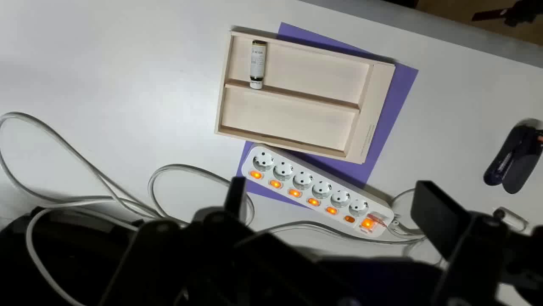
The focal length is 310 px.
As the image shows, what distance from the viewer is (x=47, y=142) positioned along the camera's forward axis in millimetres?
600

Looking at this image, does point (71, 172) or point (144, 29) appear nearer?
point (144, 29)

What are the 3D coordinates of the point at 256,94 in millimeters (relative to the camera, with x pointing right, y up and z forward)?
(-30, 106, 550)

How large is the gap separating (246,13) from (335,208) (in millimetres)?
388

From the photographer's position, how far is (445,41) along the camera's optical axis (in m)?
0.519

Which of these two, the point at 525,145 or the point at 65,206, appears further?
the point at 65,206

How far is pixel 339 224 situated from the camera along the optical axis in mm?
669

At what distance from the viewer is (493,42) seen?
53.3 cm

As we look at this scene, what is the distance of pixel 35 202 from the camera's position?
25.60 inches

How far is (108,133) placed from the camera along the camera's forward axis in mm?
595

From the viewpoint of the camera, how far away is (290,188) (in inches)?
23.50

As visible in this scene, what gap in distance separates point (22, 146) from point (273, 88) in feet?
1.639

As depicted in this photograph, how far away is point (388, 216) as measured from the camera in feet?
2.013

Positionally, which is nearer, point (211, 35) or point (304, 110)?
point (211, 35)

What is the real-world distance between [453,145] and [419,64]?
17.8 centimetres

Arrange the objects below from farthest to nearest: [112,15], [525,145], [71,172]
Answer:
[71,172], [525,145], [112,15]

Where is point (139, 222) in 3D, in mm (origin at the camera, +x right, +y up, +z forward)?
(-287, -146, 671)

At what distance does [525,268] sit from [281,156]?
0.471 metres

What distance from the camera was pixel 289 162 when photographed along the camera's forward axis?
1.908 ft

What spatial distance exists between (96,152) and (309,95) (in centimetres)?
42.7

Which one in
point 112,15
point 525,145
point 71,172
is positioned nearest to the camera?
point 112,15

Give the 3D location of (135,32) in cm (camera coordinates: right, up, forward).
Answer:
(-22.9, 20.4, 51.9)
